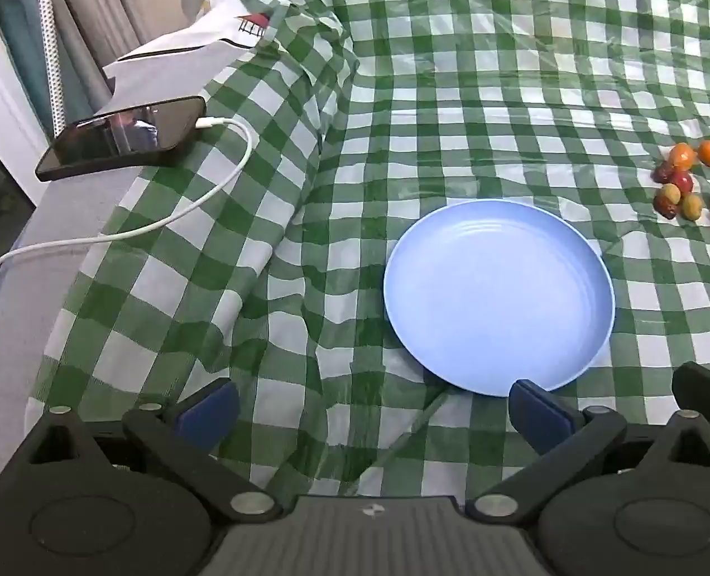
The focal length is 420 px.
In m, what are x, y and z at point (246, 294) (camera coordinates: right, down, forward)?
(-0.076, 0.004, 0.286)

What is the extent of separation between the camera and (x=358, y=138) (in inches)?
19.42

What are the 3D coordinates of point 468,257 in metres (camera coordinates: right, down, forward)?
(0.103, -0.027, 0.365)

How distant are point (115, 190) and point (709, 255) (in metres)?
0.554

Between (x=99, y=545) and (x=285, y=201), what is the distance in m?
0.335

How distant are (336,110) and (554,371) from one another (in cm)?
41.2

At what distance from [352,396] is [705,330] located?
323mm

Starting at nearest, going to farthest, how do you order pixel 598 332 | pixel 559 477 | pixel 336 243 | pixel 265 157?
pixel 559 477
pixel 598 332
pixel 265 157
pixel 336 243

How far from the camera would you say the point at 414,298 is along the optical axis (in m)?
0.345

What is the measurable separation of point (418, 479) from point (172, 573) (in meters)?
0.256

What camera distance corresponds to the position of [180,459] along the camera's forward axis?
0.232 feet

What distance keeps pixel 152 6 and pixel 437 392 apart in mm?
998

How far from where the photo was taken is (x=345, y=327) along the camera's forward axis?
1.127 ft

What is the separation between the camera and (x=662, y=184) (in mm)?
382

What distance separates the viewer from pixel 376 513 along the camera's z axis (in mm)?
58

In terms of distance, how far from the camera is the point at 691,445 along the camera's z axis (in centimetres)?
6.6

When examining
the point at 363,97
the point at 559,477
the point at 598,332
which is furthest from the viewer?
the point at 363,97

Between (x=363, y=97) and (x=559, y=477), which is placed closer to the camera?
(x=559, y=477)

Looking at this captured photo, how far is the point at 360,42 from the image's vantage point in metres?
0.527

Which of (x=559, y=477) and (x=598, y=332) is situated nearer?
(x=559, y=477)

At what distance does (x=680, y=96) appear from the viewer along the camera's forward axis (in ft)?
1.444

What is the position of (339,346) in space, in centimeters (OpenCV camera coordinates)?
(-1.3, 4.7, 33.0)

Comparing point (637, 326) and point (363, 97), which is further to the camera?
point (363, 97)
